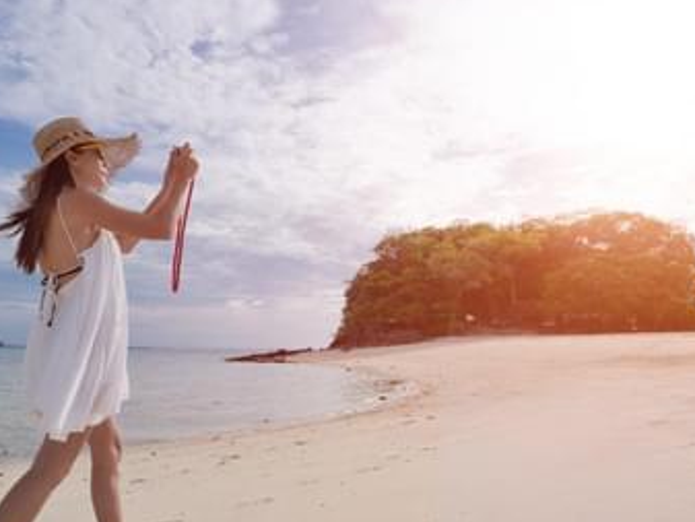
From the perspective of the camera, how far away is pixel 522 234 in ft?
159

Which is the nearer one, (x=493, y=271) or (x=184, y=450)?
(x=184, y=450)

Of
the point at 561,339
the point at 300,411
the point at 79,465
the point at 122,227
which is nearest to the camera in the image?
the point at 122,227

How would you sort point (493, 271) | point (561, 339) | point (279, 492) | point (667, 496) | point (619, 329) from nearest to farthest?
point (667, 496), point (279, 492), point (561, 339), point (619, 329), point (493, 271)

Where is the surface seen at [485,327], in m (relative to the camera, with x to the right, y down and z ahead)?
(8.71, 4.29, 45.86)

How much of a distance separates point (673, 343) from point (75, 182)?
20.2 meters

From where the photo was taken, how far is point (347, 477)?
4.98 meters

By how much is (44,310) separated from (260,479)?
291cm

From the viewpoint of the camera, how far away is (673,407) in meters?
7.11

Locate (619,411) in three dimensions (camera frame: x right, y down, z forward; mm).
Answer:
(2671, 1500, 7154)

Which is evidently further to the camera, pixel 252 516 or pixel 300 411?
pixel 300 411

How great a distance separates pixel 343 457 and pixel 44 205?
3.96 metres

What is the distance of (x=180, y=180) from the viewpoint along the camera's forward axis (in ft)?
9.19

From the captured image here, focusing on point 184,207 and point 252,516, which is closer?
point 184,207

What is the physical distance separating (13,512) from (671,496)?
3.05 meters

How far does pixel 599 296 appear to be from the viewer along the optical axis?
129 ft

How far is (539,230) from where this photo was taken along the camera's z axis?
47623 mm

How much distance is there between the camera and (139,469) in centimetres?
618

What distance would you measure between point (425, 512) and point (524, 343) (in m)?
25.1

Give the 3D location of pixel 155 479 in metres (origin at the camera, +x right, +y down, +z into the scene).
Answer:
(-1.54, 1.75, 5.56)

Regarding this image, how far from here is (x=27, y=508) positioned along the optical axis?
98.1 inches

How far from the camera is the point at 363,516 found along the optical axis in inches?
148

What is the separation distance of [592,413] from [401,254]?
44002mm
